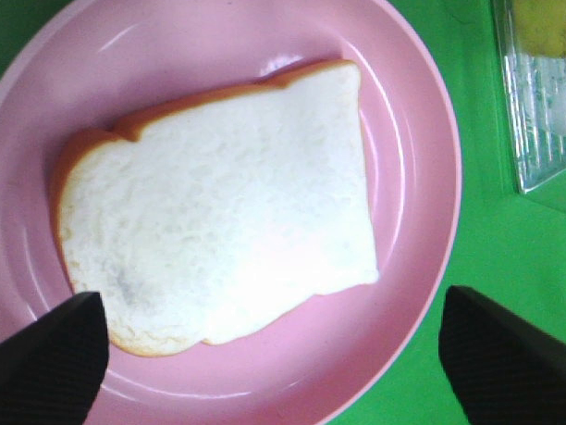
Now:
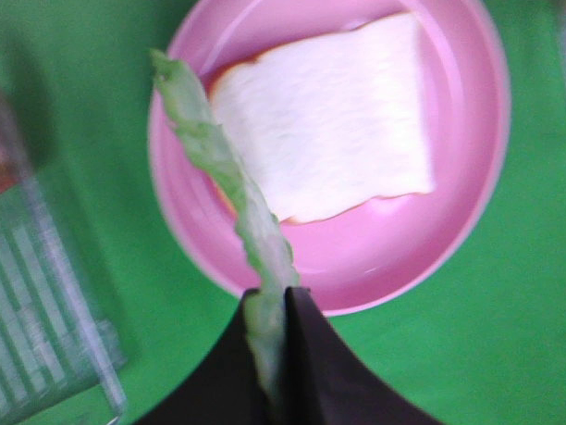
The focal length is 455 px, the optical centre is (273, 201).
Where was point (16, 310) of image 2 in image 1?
out of view
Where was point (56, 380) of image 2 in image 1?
out of view
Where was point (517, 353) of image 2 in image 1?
hidden
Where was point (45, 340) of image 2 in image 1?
out of view
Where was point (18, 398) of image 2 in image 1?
out of view
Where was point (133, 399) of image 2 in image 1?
out of view
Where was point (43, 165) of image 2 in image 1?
out of view
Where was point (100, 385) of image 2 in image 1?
out of view
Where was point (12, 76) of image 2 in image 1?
out of view
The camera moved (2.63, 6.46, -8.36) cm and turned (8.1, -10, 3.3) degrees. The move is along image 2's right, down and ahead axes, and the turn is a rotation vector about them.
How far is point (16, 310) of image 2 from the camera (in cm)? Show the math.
Same point in image 1: out of view, so can't triangulate
Estimated depth ≈ 26.1 cm
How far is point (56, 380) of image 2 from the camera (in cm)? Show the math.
Same point in image 1: out of view, so can't triangulate
Estimated depth ≈ 26.9 cm
